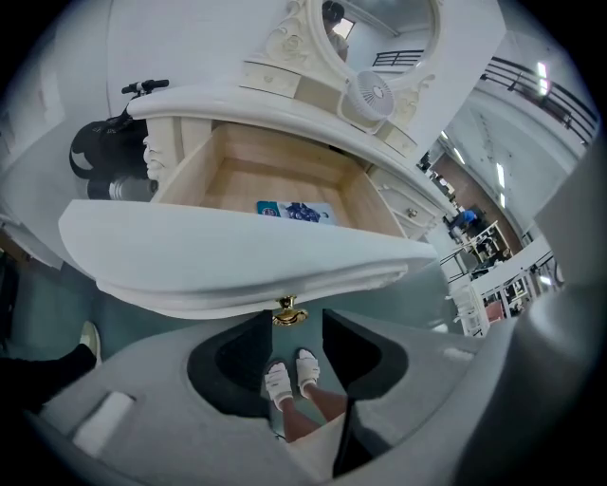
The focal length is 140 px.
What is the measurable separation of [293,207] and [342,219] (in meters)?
0.11

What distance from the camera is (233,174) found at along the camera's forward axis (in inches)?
9.75

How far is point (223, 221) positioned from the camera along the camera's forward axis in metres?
0.08

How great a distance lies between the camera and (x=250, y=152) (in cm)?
27.2

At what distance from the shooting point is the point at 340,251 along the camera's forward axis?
0.10 meters

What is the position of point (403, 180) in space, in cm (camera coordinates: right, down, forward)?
(25.0, -14.9, 29.3)

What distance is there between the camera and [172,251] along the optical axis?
0.06 meters

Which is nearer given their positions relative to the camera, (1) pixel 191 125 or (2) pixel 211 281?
(2) pixel 211 281

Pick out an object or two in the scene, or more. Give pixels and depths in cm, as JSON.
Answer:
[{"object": "drawer", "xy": [237, 256], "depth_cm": 7.4}]

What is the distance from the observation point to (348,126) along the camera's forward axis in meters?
0.30

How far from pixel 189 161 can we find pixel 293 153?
22.3 centimetres

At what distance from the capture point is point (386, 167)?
0.865 ft

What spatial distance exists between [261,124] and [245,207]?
0.13 meters

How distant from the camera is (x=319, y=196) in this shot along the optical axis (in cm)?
30.2

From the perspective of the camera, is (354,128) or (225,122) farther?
(354,128)

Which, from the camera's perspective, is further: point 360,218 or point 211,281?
point 360,218

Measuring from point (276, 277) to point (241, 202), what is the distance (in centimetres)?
18.0

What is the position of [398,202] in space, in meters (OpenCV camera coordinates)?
(0.282, -0.112, 0.362)
